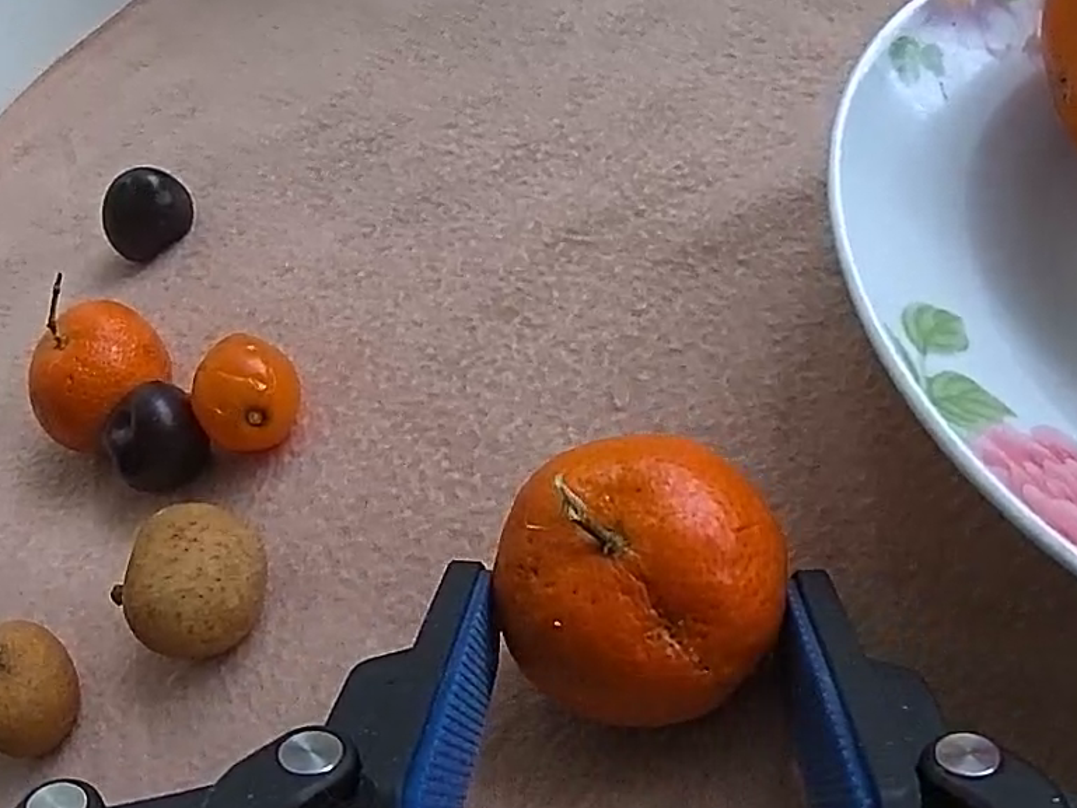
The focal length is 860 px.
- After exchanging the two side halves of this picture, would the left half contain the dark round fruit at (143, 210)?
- No.
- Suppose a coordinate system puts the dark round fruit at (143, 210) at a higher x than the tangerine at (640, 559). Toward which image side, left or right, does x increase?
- Left.
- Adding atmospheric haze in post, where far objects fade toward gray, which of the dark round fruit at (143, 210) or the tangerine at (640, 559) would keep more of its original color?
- The tangerine.
